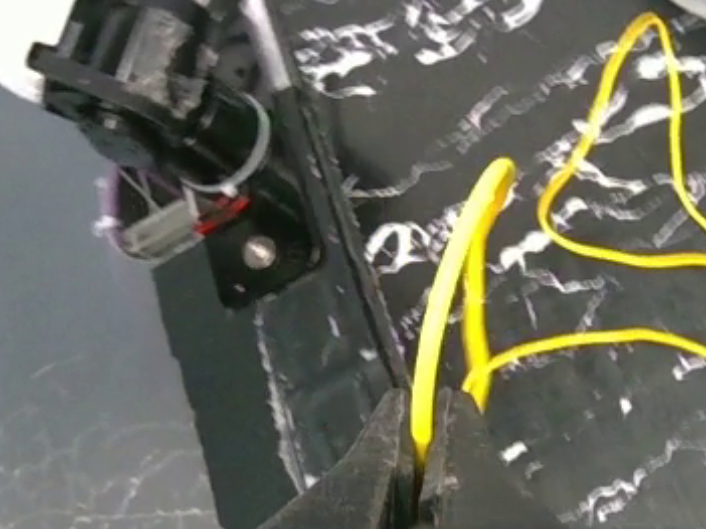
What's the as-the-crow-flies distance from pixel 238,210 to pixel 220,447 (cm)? I'd say 14.0 cm.
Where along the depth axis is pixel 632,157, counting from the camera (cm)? Roughly 43.2 cm.
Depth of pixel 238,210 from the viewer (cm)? 53.5 cm, roughly.
